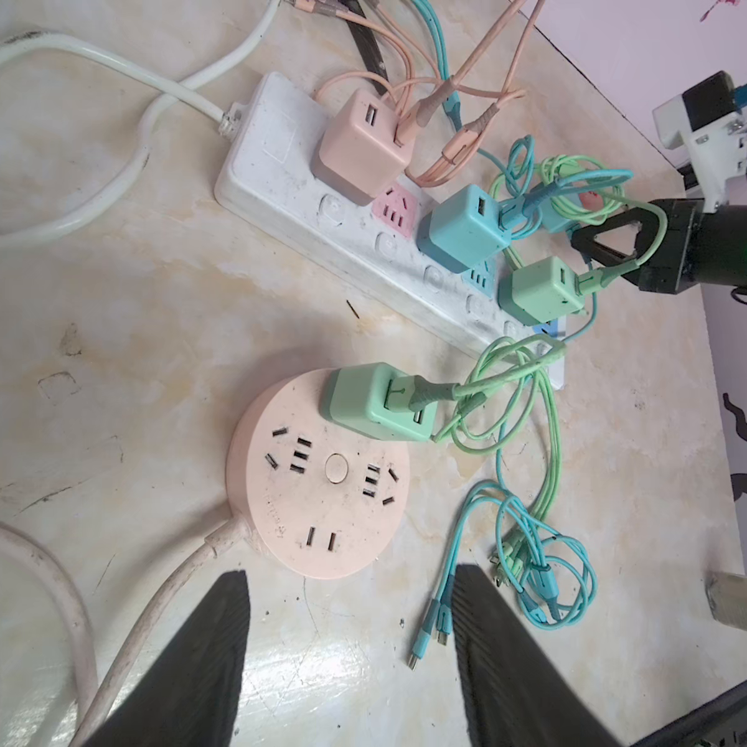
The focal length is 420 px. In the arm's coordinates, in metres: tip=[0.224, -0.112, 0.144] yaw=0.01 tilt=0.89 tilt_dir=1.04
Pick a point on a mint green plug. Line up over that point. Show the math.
Mint green plug: at (355, 408)
Where the gripper would land: (205, 534)
Error right in the picture ≈ 0.051 m
Error up in the picture ≈ 0.052 m
Picture right, in the arm's axes = (cos(yaw), sin(yaw)) = (cos(0.01), sin(0.01)) = (1.000, 0.010)
Picture up, in the arm's axes = (-sin(yaw), cos(yaw)) = (-0.010, 1.000)
Move = error right · picture right + error up · picture up = 0.051 · (1.000, 0.010) + 0.052 · (-0.010, 1.000) = (0.050, 0.053) m
Goal = tip + move = (0.224, -0.112) + (0.050, 0.053) = (0.274, -0.059) m
Distance to move = √(0.050² + 0.053²) = 0.073 m
Lined up before moving (within 0.02 m)? 0.073 ≥ 0.02, so no
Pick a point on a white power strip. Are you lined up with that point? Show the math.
White power strip: at (268, 188)
Where the gripper would land: (205, 534)
Error right in the picture ≈ 0.014 m
Error up in the picture ≈ 0.164 m
Picture right, in the arm's axes = (cos(yaw), sin(yaw)) = (cos(0.01), sin(0.01)) = (1.000, 0.010)
Picture up, in the arm's axes = (-sin(yaw), cos(yaw)) = (-0.010, 1.000)
Move = error right · picture right + error up · picture up = 0.014 · (1.000, 0.010) + 0.164 · (-0.010, 1.000) = (0.012, 0.164) m
Goal = tip + move = (0.224, -0.112) + (0.012, 0.164) = (0.236, 0.052) m
Distance to move = √(0.012² + 0.164²) = 0.164 m
Lined up (within 0.02 m)? 0.164 ≥ 0.02, so no
